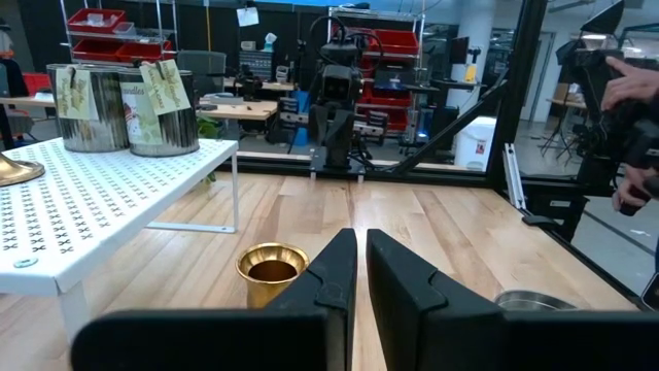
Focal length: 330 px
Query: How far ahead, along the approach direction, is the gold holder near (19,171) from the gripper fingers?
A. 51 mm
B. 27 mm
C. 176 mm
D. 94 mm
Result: C
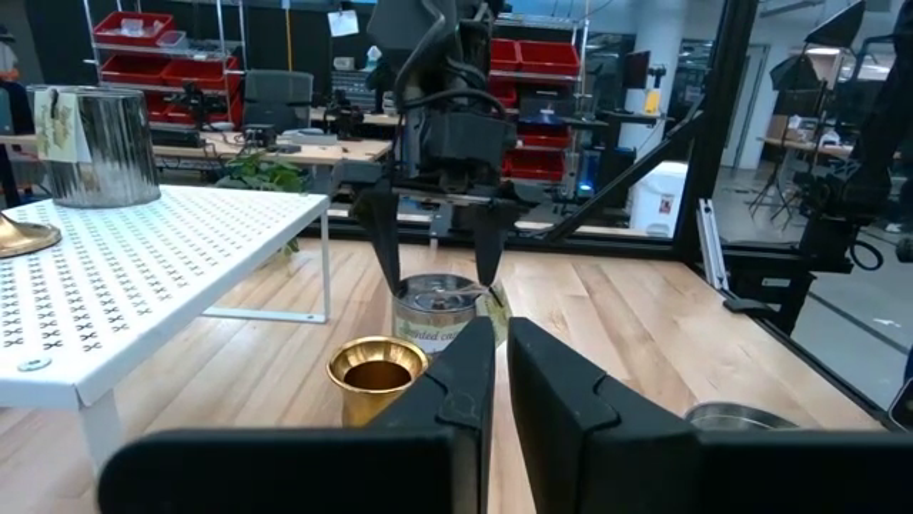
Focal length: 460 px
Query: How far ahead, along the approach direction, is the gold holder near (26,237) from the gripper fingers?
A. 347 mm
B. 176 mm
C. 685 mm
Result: B
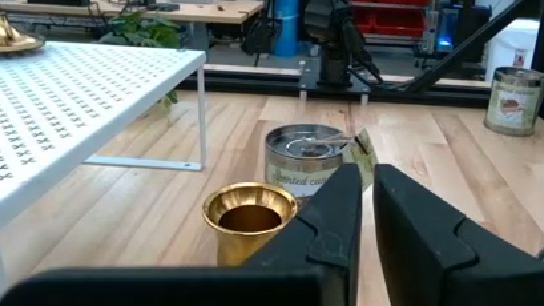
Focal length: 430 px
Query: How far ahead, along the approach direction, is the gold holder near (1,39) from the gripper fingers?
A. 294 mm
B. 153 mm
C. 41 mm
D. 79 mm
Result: A
